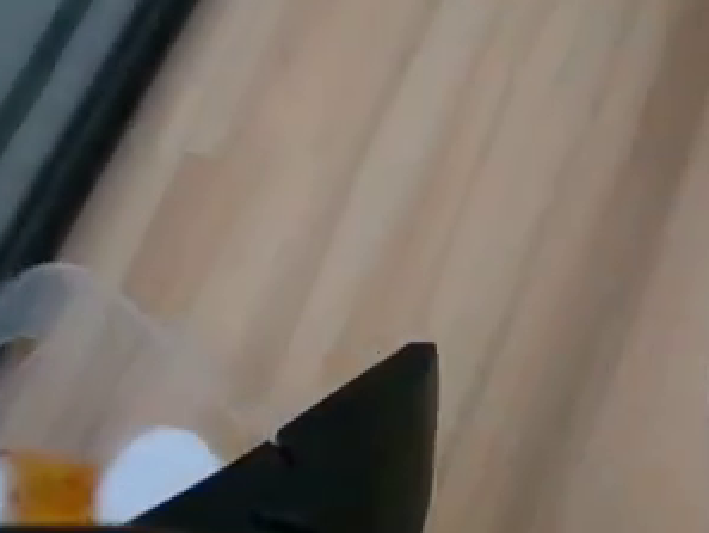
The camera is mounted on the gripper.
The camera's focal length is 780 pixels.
point (256, 486) depth estimate = 2.8 in.
deeper of point (22, 457) and point (96, 271) = Point (96, 271).
farther item, point (399, 517) vs point (648, 354) = Point (648, 354).
lens-to-point (547, 292) distance = 12.6 in.
sensor-to-point (607, 135) distance = 13.1 in.
